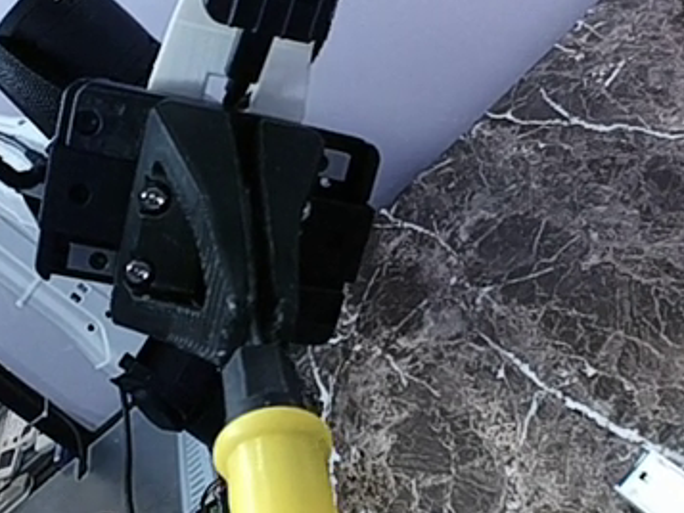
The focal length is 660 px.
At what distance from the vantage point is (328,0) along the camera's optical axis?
0.170 m

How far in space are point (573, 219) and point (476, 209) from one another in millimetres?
116

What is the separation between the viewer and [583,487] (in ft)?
1.171

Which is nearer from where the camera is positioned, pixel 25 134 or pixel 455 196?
pixel 25 134

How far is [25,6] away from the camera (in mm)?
219

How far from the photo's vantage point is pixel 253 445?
9.3 cm

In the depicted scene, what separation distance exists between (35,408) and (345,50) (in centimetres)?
57.1

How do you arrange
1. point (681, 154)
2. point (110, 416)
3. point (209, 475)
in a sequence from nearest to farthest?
point (681, 154) → point (209, 475) → point (110, 416)

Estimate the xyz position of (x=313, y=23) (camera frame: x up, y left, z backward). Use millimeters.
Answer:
(64, 7, -174)

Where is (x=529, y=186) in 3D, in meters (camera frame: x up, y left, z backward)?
(0.061, -0.170, -0.577)

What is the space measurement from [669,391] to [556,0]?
55.1 cm

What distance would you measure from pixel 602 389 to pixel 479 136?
36.6 cm

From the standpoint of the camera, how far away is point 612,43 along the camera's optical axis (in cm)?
63.1

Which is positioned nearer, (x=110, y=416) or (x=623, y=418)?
(x=623, y=418)

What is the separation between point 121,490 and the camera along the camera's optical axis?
663mm

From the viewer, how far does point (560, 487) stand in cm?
36.6

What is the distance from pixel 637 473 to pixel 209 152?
30.6 cm

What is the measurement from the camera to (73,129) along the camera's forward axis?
174 mm

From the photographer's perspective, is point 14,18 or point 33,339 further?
point 33,339

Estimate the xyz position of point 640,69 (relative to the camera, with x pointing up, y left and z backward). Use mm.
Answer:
(172, -292, -573)

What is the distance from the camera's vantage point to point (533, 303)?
0.484 meters

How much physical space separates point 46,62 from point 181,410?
35.4cm

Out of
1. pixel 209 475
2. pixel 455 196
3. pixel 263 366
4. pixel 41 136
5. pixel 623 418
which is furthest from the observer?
pixel 455 196
